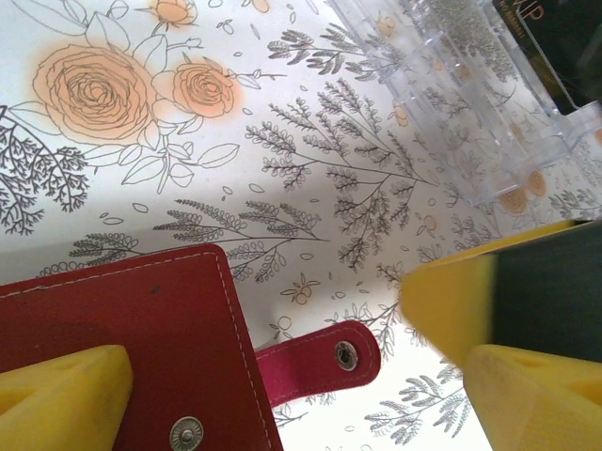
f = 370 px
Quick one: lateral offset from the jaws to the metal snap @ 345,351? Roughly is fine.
Estimate: 1 centimeter to the right.
